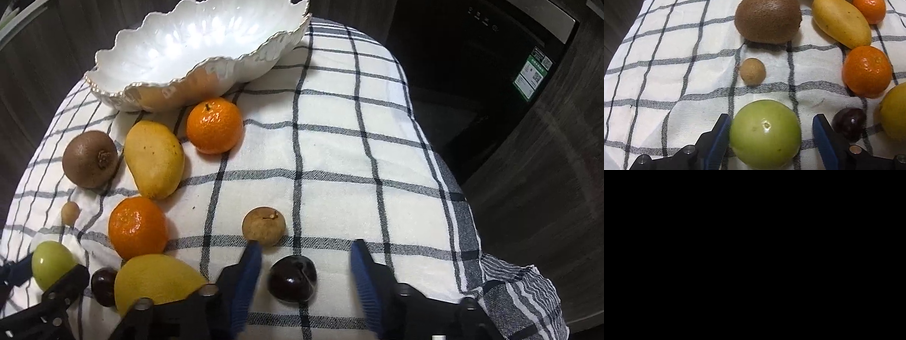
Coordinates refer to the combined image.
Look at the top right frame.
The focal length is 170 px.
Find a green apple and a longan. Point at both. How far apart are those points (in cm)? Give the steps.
Green apple: pixel (765, 135), depth ≈ 9.0 cm
Longan: pixel (752, 71), depth ≈ 14.0 cm
Difference in the image plane ≈ 3.8 cm
Depth difference = 14.0 − 9.0 = 5.0 cm
Total distance = √(difference in the image plane² + depth difference²) = √(3.8² + 5.0²) = 6.3 cm
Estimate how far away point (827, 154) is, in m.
0.084
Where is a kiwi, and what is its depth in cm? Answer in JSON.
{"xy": [769, 17], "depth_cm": 13.7}
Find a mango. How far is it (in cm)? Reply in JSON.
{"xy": [841, 21], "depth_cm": 15.0}
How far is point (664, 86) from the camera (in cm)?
15.3
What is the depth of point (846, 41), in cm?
15.2
